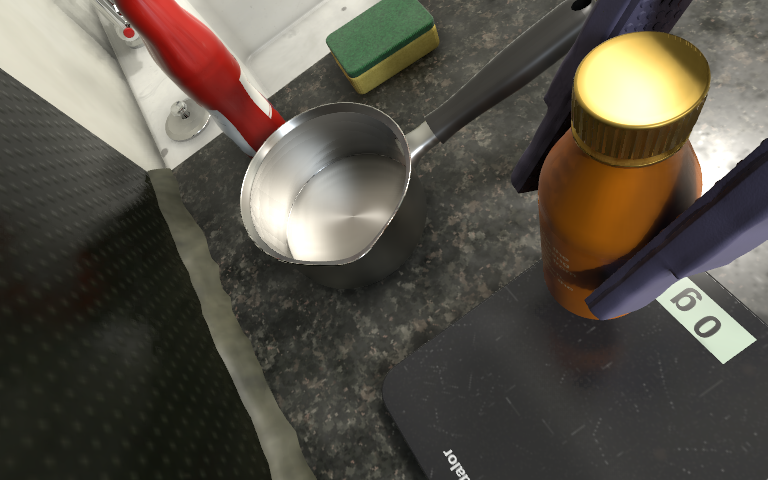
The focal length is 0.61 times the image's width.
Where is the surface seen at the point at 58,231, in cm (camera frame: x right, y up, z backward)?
(-20.2, 0.5, -29.8)

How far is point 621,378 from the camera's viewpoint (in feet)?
0.955

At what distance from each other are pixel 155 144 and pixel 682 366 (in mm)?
609

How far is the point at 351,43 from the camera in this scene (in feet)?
1.509

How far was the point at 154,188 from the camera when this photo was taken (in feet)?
1.595

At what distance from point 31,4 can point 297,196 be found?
40.9cm

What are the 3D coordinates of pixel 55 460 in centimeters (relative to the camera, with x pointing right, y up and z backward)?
(-13.4, -9.0, -19.5)

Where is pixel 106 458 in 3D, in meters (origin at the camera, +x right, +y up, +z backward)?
(-0.127, -0.100, -0.218)

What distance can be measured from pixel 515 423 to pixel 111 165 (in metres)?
0.398

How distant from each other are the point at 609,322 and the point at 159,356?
0.288m

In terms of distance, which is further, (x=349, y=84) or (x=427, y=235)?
(x=349, y=84)

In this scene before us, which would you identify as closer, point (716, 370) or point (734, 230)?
point (734, 230)

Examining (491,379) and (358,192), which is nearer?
(491,379)

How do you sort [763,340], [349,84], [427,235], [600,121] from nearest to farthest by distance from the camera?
[600,121]
[763,340]
[427,235]
[349,84]

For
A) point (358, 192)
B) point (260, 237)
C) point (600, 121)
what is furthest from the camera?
point (358, 192)

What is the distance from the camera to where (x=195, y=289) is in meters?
0.417

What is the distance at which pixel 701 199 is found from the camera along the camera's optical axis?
14.6 cm

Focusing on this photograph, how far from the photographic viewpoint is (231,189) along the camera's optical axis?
476mm

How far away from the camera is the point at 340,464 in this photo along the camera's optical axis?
339 mm

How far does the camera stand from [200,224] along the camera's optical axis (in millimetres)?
470

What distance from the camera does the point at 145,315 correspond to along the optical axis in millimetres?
322

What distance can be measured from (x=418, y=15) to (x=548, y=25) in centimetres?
16.5

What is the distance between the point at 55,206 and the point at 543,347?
33.1 cm
